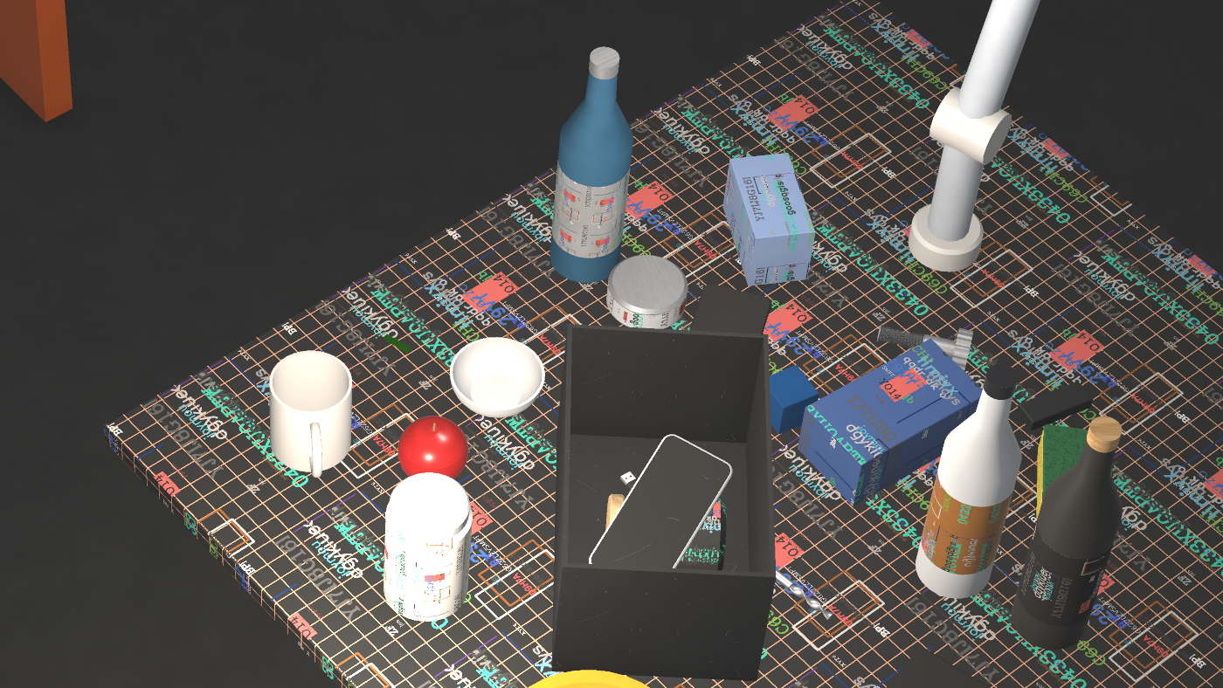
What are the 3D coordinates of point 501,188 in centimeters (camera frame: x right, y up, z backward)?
(-14.9, 21.3, -441.9)

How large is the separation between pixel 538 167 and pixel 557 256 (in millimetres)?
994

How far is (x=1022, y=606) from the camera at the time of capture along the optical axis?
3190mm

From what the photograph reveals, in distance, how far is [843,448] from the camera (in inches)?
128.72

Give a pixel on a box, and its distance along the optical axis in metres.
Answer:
(887, 421), 3.293 metres

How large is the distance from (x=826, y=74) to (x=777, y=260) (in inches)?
13.21

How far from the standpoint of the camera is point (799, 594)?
3.222m

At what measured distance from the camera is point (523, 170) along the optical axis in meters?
4.443

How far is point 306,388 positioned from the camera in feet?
10.850

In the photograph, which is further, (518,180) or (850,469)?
(518,180)

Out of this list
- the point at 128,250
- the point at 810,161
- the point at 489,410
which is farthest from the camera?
the point at 128,250

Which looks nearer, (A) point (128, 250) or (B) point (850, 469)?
(B) point (850, 469)

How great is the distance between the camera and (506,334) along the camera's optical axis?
3.422 meters

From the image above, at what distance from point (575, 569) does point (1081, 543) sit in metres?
0.484

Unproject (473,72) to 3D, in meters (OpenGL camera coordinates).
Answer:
(-0.195, 0.383, -4.561)

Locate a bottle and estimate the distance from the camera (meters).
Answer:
(971, 494), 3.114 meters

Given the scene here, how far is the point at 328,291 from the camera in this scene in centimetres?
427.5

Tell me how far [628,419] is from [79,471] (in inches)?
39.50

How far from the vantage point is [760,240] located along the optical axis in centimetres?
343.8
